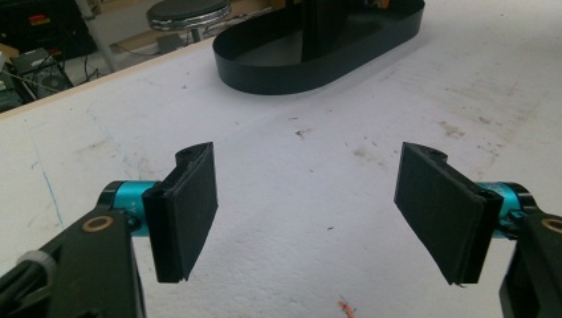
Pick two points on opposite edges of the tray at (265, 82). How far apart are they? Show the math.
Real span ~ 20.5 cm
Opposite edges: (214, 47), (393, 47)
Span in the image = 393 - 214 = 179 px
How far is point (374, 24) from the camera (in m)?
0.403
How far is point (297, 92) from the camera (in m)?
0.281
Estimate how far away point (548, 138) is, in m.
0.204
